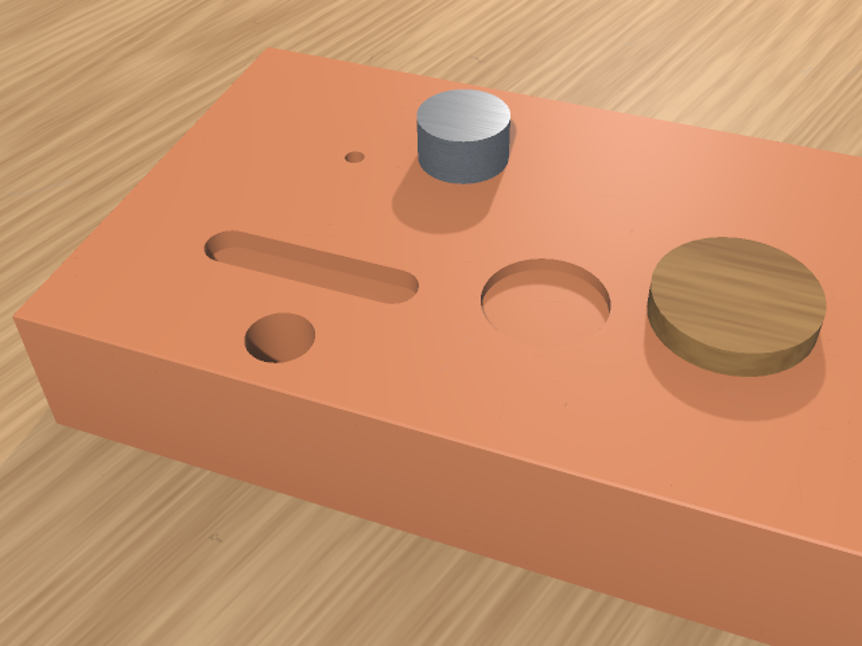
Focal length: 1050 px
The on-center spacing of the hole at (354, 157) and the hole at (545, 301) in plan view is 7 cm.
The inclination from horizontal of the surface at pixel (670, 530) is 90°.
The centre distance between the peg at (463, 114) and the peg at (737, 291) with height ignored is 9 cm.
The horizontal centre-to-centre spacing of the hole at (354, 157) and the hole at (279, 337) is 7 cm.
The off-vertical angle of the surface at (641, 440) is 90°.
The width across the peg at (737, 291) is 4 cm.
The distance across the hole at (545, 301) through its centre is 3 cm.
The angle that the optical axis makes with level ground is 44°.
